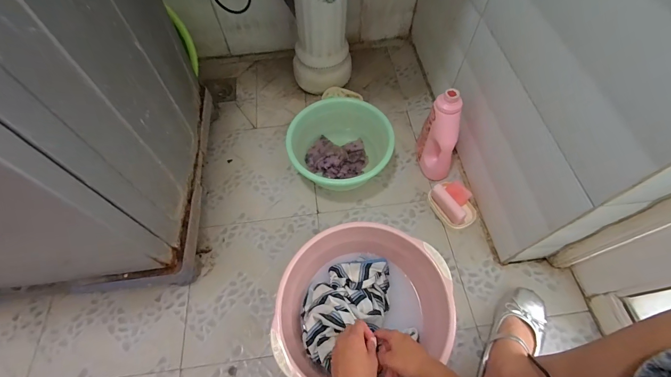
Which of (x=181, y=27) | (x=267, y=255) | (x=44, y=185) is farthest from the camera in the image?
(x=181, y=27)

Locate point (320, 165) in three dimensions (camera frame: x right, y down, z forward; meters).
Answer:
(-0.041, -0.062, 0.822)

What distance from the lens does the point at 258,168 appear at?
0.851m

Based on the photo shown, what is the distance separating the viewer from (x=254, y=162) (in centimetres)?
86.1

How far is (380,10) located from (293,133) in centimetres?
58.2

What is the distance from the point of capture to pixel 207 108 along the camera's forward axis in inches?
33.53

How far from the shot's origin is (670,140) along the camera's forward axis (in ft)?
1.086

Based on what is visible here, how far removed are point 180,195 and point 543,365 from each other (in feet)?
2.317

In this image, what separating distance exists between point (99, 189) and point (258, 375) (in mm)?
449

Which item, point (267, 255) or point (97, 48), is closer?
point (97, 48)

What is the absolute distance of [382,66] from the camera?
3.419 feet

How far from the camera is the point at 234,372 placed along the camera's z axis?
608 mm

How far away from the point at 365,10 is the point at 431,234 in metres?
0.757

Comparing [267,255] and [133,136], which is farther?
[267,255]

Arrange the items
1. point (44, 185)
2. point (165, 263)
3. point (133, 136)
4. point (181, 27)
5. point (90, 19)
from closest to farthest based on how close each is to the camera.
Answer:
point (44, 185) → point (90, 19) → point (133, 136) → point (165, 263) → point (181, 27)

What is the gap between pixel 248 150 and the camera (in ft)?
2.891

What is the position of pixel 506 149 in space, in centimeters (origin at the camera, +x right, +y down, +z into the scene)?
(35.4, -8.0, 63.1)

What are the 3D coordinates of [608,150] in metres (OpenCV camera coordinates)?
(0.363, -0.050, 0.405)

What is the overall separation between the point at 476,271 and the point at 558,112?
0.374 m

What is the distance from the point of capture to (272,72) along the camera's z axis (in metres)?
1.050

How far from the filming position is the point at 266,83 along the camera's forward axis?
1028 millimetres

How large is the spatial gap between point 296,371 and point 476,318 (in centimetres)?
39.9

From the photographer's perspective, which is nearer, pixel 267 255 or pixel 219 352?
pixel 219 352
